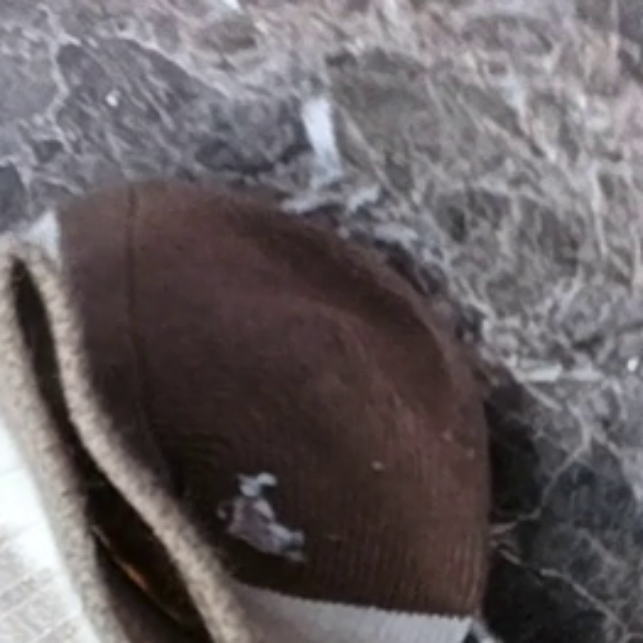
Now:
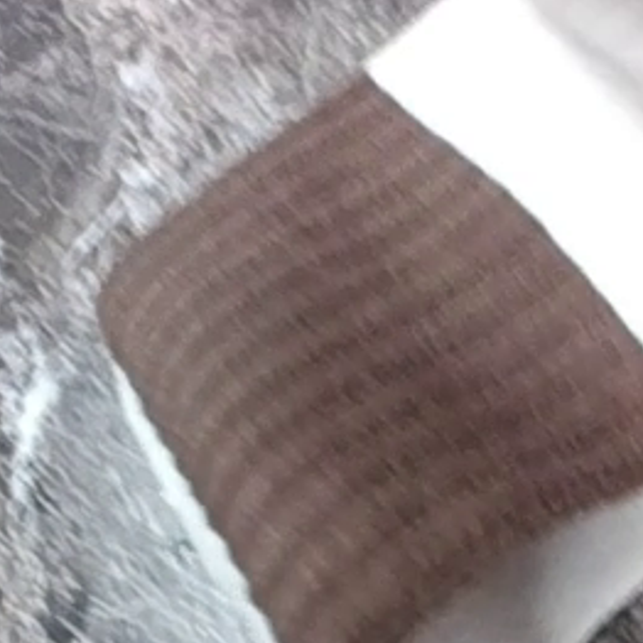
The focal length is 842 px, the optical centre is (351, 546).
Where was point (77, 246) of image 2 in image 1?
out of view
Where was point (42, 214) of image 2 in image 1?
out of view
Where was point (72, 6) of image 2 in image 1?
out of view
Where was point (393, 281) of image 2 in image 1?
out of view
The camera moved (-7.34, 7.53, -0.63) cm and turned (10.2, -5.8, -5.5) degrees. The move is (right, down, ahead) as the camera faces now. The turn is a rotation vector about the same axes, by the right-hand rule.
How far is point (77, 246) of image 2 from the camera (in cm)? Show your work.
Same point in image 1: out of view, so can't triangulate
Depth ~ 15.7 cm
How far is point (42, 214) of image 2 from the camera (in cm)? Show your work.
Same point in image 1: out of view, so can't triangulate
Depth ~ 16.0 cm
